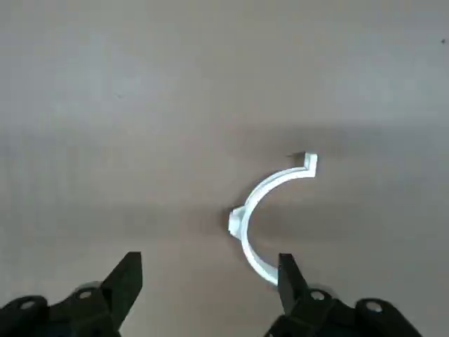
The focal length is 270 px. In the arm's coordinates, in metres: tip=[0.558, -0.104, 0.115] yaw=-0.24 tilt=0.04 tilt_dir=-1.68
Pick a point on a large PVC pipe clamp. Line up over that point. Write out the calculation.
Large PVC pipe clamp: at (240, 214)
Going straight down, the gripper lands at: (218, 203)
Error right in the image: about 0.022 m
Error up in the image: about -0.009 m
Image right, in the arm's axes = (cos(yaw), sin(yaw)) = (cos(-0.24), sin(-0.24)) = (0.971, -0.238)
Image up, in the arm's axes = (-sin(yaw), cos(yaw)) = (0.238, 0.971)
Move = error right * image right + error up * image up = 0.022 * (0.971, -0.238) + (-0.009) * (0.238, 0.971) = (0.019, -0.014) m
Goal = tip + move = (0.558, -0.104) + (0.019, -0.014) = (0.577, -0.118) m
Distance to move = sqrt(0.019^2 + (-0.014)^2) = 0.024 m
Lined up already (within 0.02 m)? 0.024 >= 0.02, so no
